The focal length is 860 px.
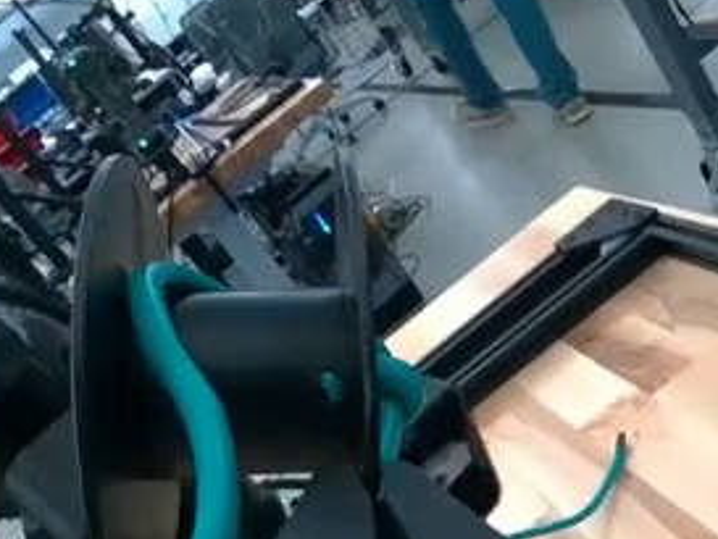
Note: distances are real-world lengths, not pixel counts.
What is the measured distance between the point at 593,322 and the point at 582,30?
3597 millimetres

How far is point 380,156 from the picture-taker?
4372 mm

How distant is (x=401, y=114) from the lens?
4763mm

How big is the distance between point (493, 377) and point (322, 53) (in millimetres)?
4792

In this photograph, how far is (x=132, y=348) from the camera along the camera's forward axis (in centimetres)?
12.1

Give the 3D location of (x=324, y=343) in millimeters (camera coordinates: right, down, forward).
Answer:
(-5, 11, 124)

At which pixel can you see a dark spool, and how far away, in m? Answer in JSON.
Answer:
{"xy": [248, 403], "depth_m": 0.122}

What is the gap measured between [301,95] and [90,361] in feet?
6.561

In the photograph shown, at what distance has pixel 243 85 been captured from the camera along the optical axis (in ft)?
8.311

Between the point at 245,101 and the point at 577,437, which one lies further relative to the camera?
the point at 245,101

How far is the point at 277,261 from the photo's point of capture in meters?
2.339

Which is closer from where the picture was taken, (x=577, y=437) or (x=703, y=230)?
(x=577, y=437)

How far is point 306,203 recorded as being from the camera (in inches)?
101.05

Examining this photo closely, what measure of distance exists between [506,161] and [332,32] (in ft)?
8.170

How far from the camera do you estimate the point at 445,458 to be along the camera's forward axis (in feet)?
0.885

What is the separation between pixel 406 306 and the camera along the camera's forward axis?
273.2 cm

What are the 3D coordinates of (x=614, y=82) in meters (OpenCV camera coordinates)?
(0.919, -0.670, 3.228)
